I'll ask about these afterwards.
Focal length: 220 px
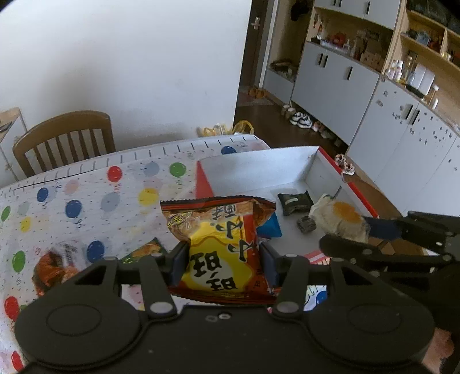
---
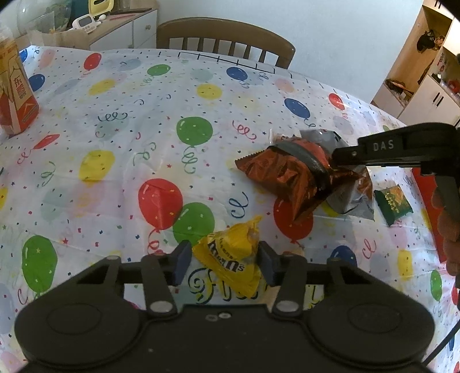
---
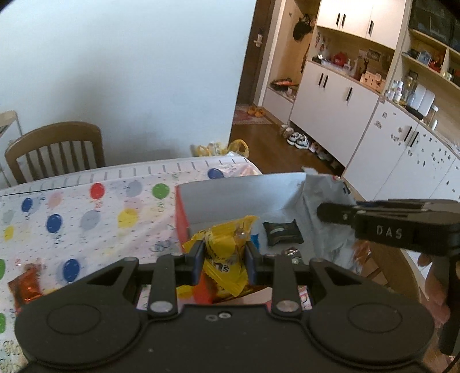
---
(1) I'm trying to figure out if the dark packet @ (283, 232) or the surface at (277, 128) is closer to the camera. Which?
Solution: Pretty sure it's the dark packet @ (283, 232).
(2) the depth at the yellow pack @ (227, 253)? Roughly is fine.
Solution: Maybe 13 cm.
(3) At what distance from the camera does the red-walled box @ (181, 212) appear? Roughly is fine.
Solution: Maybe 31 cm.
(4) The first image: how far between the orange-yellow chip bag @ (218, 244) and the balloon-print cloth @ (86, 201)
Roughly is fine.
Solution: 39 cm or so.
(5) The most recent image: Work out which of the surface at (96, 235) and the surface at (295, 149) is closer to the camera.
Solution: The surface at (96, 235) sits closer.
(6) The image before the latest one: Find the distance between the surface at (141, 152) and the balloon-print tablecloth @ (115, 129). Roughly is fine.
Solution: About 6 cm.
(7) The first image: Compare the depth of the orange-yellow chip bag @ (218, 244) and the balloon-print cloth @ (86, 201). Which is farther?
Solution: That would be the balloon-print cloth.
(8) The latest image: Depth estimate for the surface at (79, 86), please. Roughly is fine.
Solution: I'd estimate 76 cm.
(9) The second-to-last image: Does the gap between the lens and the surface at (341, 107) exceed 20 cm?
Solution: yes
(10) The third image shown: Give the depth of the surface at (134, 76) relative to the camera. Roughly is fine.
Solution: About 86 cm.
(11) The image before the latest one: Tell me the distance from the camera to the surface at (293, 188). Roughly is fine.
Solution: About 17 cm.
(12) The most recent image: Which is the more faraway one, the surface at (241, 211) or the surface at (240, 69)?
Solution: The surface at (240, 69) sits farther back.
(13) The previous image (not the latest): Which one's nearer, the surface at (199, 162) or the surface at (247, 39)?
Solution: the surface at (199, 162)
